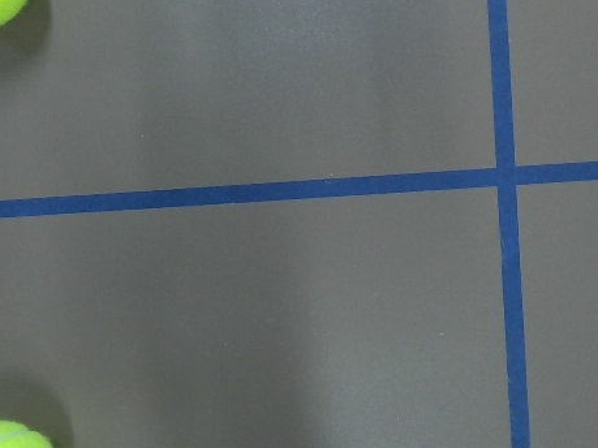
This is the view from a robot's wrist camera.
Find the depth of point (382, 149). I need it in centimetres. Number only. 33.0
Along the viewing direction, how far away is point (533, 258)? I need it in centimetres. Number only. 32.8
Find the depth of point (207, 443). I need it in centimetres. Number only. 33.7
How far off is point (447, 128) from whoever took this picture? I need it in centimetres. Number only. 32.9
